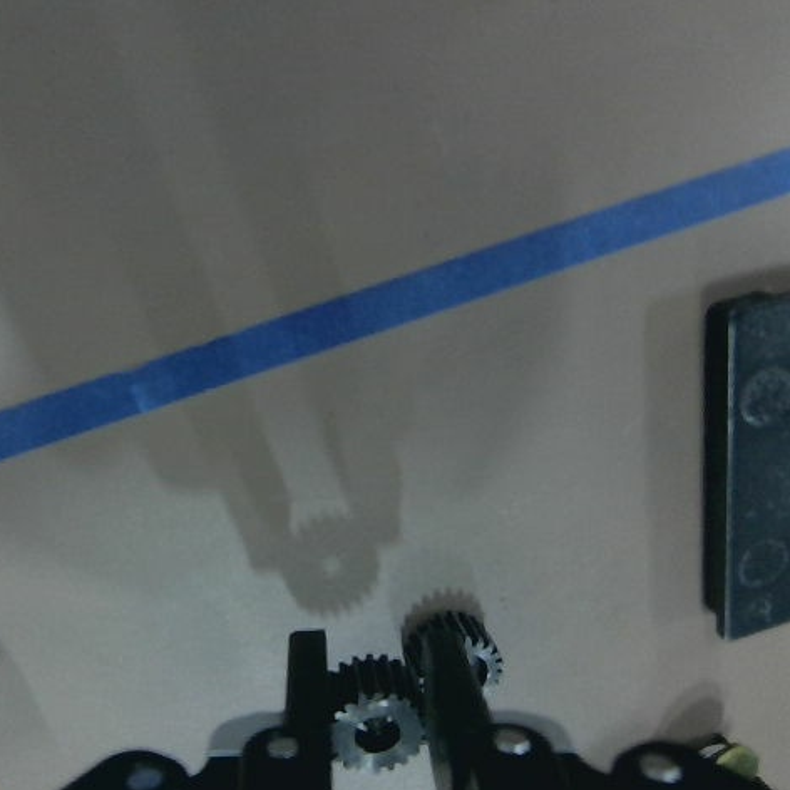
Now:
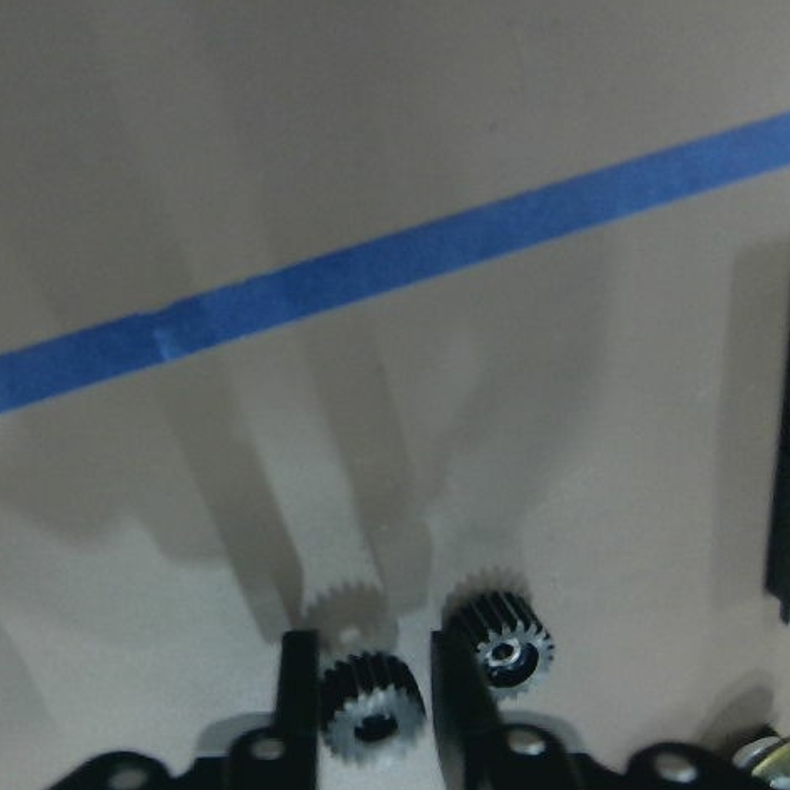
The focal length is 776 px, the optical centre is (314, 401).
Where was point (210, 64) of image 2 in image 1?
[172, 164]
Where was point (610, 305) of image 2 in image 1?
[535, 353]
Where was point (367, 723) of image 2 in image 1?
moved
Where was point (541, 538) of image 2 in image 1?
[488, 561]
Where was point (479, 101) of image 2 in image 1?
[406, 185]
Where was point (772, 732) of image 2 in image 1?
[721, 740]
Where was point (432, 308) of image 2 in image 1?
[375, 361]
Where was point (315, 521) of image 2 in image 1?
[280, 549]
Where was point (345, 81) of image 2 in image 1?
[288, 173]
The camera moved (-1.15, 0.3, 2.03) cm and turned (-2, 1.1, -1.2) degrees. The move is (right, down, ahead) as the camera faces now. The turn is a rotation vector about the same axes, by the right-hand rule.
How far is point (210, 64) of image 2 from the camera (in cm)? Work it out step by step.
Match in image 1: (172, 164)
Lens distortion: small
With the camera's turn undone = (172, 164) rotated by (2, -1.1, 1.2) degrees = (160, 130)
Parallax in y = 130 - 64 = 66 px
Pixels from centre = 130 - 401 = -271 px
Depth = (focal length * move down - pixels from centre * move ahead) / parallax = (776 * 0.3 - (-271) * 2.03) / 66 = (232.8 - (-550.13)) / 66 = 782.93 / 66 = 11.9 cm
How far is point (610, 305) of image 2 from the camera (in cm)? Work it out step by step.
Match in image 1: (535, 353)
Lens distortion: small
With the camera's turn undone = (535, 353) rotated by (2, -1.1, 1.2) degrees = (521, 331)
Parallax in x = 521 - 610 = -89 px
Pixels from centre = 521 - 314 = 207 px
Depth = (focal length * move right - pixels from centre * move ahead) / parallax = (776 * (-1.15) - 207 * 2.03) / (-89) = (-892.4 - 420.21) / (-89) = -1312.61 / (-89) = 14.7 cm
